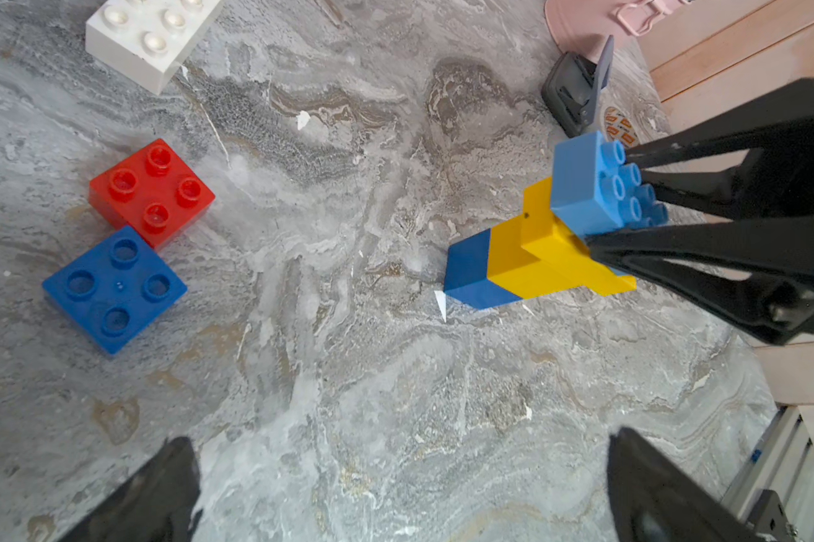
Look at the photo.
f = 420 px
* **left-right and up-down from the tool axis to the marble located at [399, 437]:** left by 0.2 cm / down by 10.4 cm
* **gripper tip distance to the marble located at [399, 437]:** 13.1 cm
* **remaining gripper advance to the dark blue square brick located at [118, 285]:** 5.8 cm
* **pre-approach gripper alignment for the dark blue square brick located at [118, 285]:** left by 10.0 cm / up by 0.0 cm
